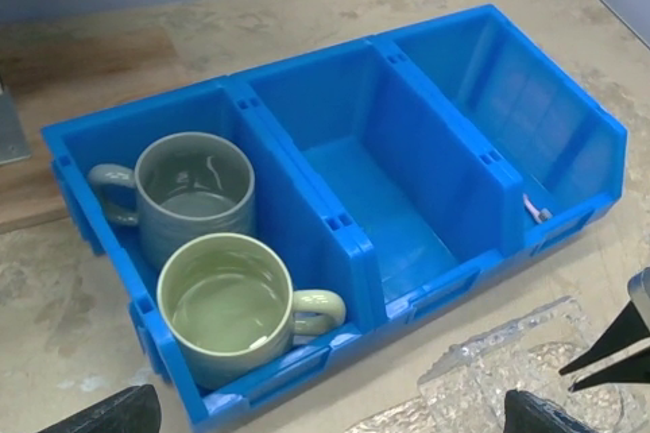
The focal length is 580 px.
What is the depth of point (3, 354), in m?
0.444
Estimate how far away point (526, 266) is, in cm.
57.8
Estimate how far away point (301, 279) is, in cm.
48.4
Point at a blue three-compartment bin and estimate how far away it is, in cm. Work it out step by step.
Position in the image: (424, 123)
Edges: (287, 60), (425, 318)
Apparent size = √((425 − 287)² + (318 − 60)²) = 293 px
True size ≈ 25.0 cm
Depth = focal length × true size / apparent size = 580 × 25.0 / 293 = 49.5 cm
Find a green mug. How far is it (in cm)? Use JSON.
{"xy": [229, 298], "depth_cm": 45.7}
